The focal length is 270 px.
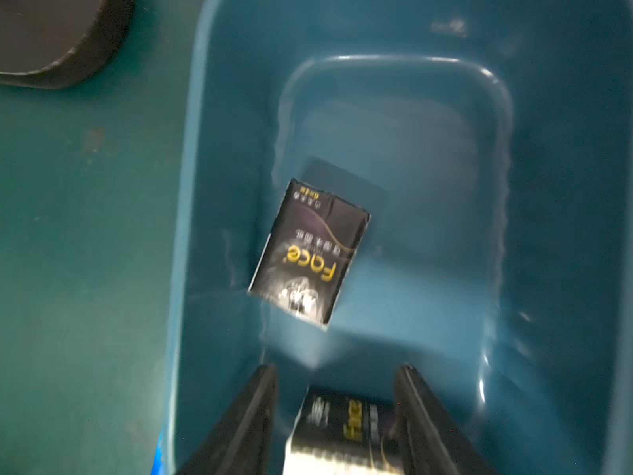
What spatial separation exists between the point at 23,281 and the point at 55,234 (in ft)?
0.133

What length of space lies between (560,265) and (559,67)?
8.9 cm

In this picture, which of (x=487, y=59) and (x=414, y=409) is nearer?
(x=414, y=409)

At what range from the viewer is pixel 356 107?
0.541 ft

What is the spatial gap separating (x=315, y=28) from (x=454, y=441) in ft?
0.578

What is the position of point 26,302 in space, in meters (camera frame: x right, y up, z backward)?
(-0.210, -0.044, -0.200)

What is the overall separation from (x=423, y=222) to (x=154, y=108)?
195mm

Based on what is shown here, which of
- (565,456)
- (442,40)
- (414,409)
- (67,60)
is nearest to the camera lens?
(414,409)

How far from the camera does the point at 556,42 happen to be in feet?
0.392

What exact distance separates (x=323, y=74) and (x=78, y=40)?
163 millimetres

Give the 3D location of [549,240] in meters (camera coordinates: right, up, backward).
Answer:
(0.116, -0.001, -0.129)

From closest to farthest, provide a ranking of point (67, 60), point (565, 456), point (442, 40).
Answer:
point (565, 456)
point (442, 40)
point (67, 60)

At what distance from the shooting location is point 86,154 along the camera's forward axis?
0.196m

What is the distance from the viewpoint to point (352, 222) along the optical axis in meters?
0.140

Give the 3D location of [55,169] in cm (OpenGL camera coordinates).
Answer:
(-19.0, 4.6, -19.9)

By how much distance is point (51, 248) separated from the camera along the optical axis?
0.648ft

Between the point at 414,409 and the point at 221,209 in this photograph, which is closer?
the point at 414,409

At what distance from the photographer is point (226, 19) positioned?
0.363 feet

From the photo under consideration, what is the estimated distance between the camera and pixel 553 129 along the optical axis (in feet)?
0.424

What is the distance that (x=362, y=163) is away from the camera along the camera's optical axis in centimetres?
16.3

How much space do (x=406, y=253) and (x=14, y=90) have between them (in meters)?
0.307

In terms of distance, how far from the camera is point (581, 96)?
116mm
